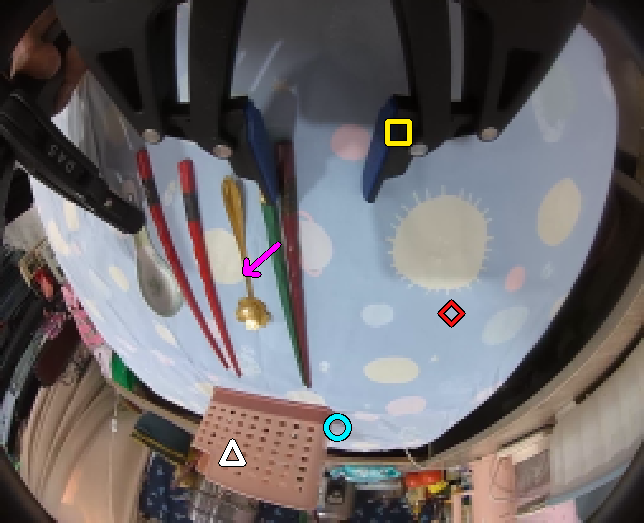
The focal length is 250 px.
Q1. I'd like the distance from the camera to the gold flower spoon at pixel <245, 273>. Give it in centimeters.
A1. Roughly 16.9 centimetres.

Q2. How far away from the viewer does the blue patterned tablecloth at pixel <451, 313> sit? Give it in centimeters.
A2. Approximately 16.1 centimetres.

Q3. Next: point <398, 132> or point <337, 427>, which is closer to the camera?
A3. It's point <398, 132>.

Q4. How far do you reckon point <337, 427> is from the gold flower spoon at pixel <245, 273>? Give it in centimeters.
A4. ~31.1 centimetres

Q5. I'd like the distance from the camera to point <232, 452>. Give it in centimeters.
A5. 23.3 centimetres, roughly.

